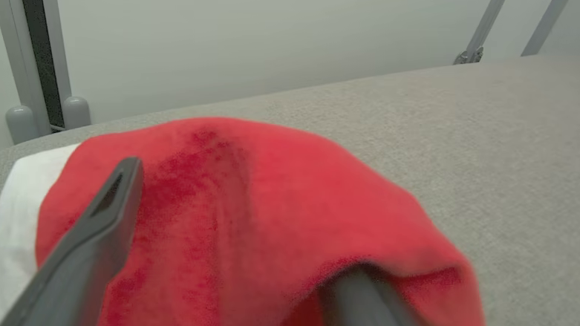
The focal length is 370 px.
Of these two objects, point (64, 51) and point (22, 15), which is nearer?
point (22, 15)

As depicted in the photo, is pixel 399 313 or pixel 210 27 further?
pixel 210 27

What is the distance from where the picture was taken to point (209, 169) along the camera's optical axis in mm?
108

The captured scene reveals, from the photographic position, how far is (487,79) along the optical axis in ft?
1.68

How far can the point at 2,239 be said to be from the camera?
0.11 meters

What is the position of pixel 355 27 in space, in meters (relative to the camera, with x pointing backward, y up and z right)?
(-0.786, 0.282, 0.133)

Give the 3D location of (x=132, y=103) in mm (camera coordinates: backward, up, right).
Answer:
(-577, 101, -266)

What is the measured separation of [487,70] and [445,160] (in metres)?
0.31

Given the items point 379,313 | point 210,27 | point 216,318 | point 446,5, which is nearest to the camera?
point 379,313

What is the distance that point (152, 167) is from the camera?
0.11 m

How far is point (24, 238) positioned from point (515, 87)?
551 millimetres

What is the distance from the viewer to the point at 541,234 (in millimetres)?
270

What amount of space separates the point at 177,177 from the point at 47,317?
5.7cm

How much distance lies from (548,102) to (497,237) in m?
0.29

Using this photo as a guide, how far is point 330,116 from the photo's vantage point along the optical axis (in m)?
0.36

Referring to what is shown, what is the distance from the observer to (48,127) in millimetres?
513

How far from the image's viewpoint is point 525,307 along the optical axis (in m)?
0.22

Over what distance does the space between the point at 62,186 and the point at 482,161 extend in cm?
31.6

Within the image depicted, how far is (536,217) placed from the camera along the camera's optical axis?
282 mm

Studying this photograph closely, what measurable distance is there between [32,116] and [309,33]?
1.701 feet

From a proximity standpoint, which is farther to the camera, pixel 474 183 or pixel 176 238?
pixel 474 183

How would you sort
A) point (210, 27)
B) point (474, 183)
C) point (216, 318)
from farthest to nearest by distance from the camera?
point (210, 27) → point (474, 183) → point (216, 318)

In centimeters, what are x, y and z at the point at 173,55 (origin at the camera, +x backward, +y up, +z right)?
(-56.9, 17.8, -19.1)
